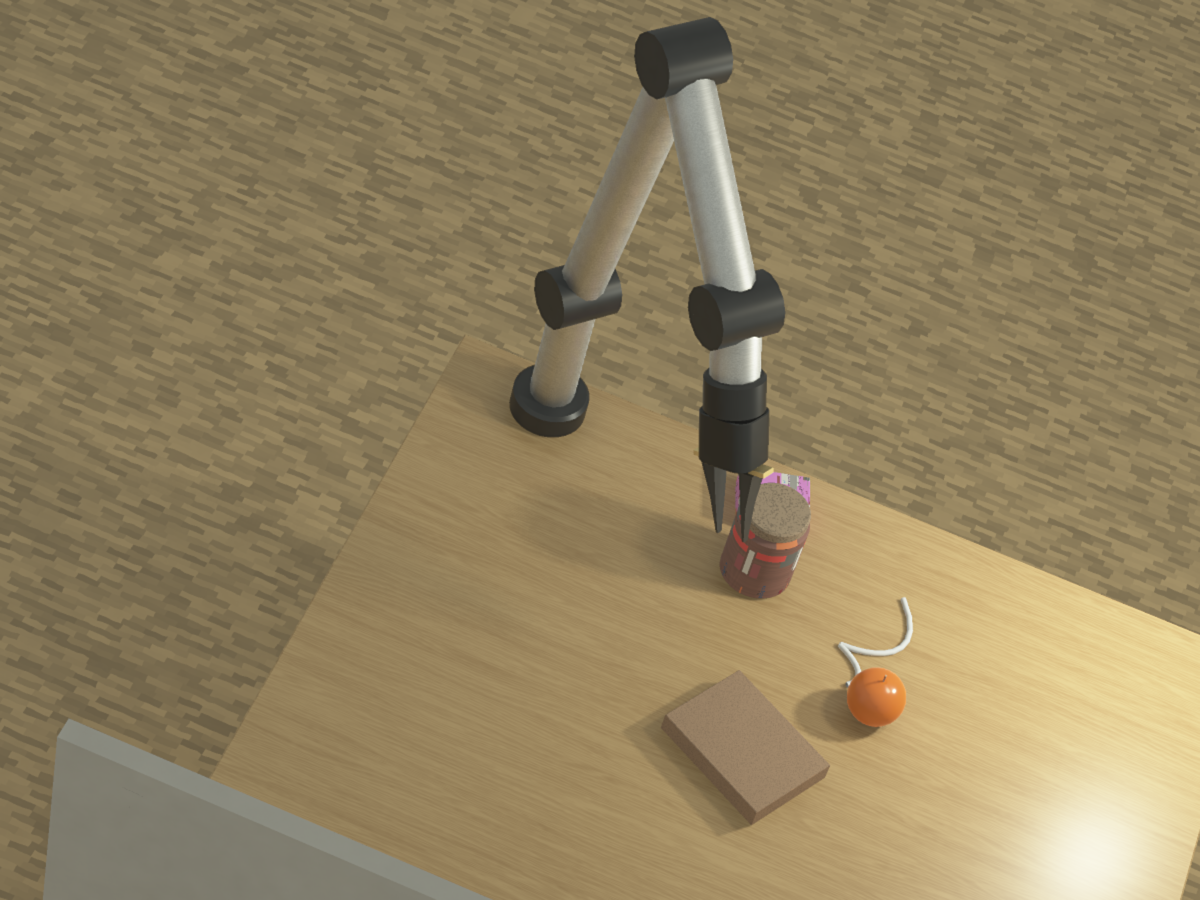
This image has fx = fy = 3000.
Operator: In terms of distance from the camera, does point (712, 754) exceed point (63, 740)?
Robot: yes
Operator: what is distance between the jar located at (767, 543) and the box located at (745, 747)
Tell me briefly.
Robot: ~0.8 ft
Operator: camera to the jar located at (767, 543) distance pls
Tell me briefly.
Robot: Close to 10.6 ft.
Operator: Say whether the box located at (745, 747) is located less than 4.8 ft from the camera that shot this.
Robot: no
